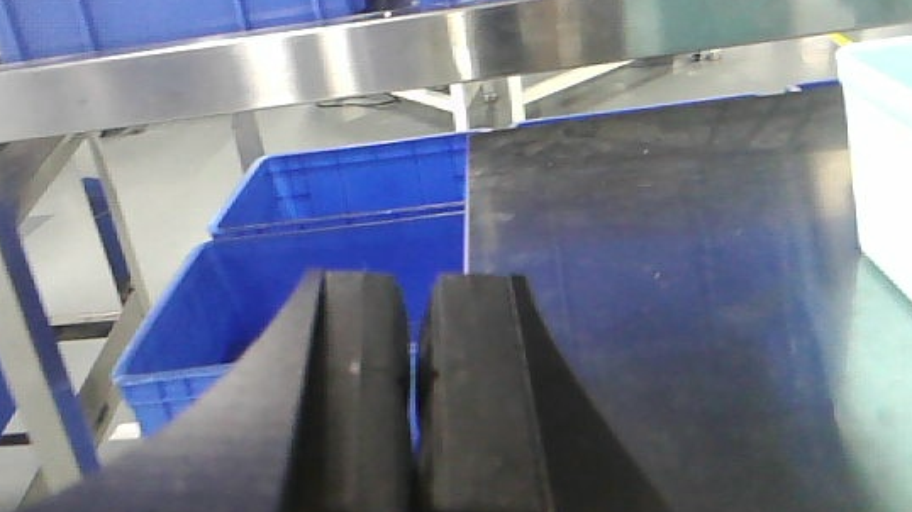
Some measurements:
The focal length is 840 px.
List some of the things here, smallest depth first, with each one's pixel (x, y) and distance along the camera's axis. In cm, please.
blue plastic bin: [226, 292], 116.3 cm
blue plastic bin: [307, 190], 149.0 cm

